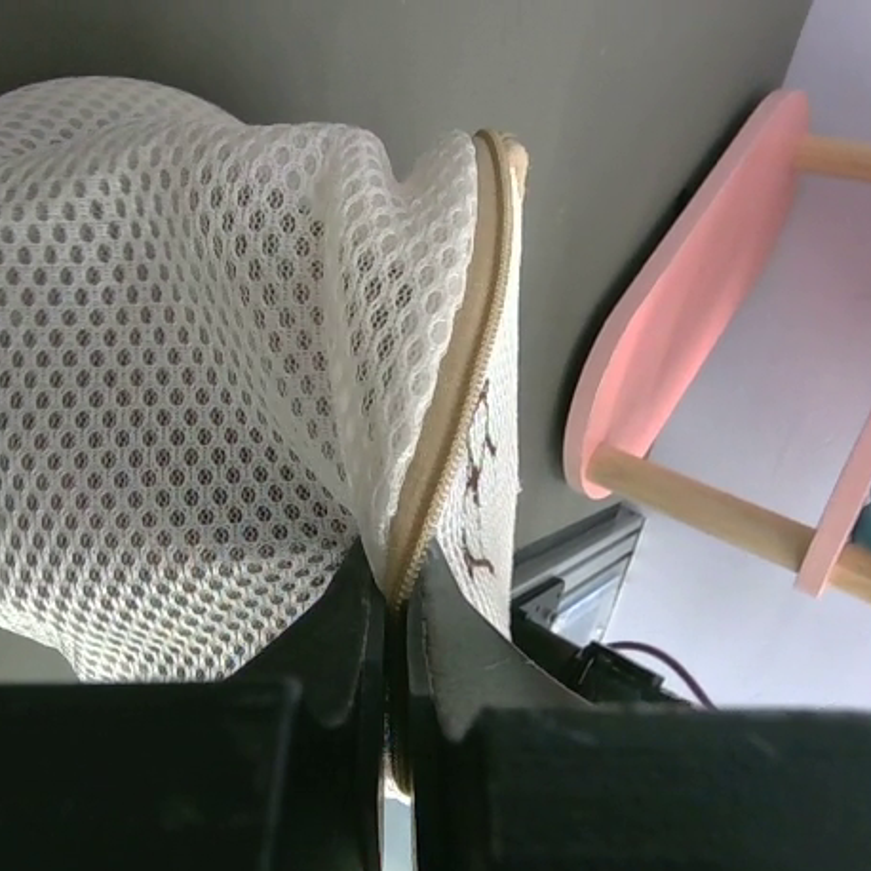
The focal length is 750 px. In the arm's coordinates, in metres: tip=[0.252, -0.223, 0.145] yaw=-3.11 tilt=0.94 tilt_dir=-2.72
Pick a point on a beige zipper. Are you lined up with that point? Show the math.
Beige zipper: at (440, 455)
Spot straight below the gripper: (50, 376)
Error right in the image ≈ -0.012 m, after correcting for the viewing angle (in raw pixels, the point is right of the landing spot)
Error up in the image ≈ 0.035 m, after correcting for the viewing angle (in raw pixels, the point is below the landing spot)
Image right, in the arm's axes = (cos(yaw), sin(yaw)) = (cos(-3.11), sin(-3.11)) = (-1.000, -0.032)
Image up, in the arm's axes = (-sin(yaw), cos(yaw)) = (0.032, -1.000)
Move = error right * image right + error up * image up = -0.012 * (-1.000, -0.032) + 0.035 * (0.032, -1.000) = (0.013, -0.035) m
Goal = tip + move = (0.252, -0.223) + (0.013, -0.035) = (0.265, -0.258) m
Distance to move = sqrt(0.013^2 + (-0.035)^2) = 0.037 m
Lined up (within 0.02 m)? 0.037 >= 0.02, so no
